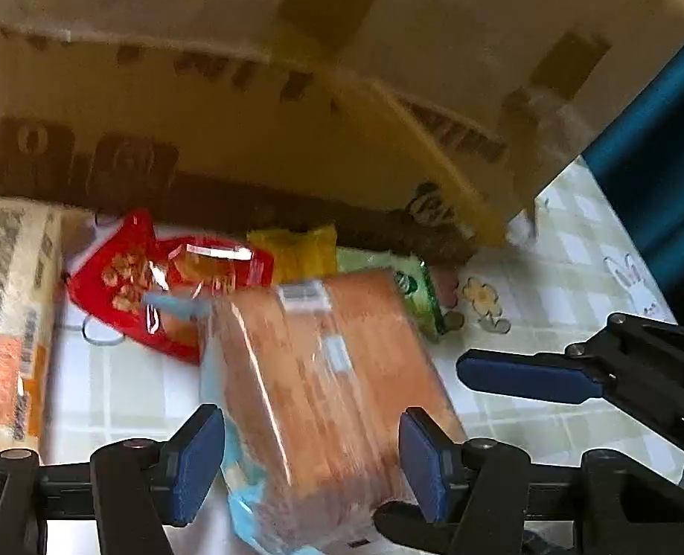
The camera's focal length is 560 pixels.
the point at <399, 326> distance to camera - 0.167 m
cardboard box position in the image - <248, 7>
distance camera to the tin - no tin in view
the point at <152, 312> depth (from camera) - 0.198 m
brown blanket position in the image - not found
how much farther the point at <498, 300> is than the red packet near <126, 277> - 0.133 m
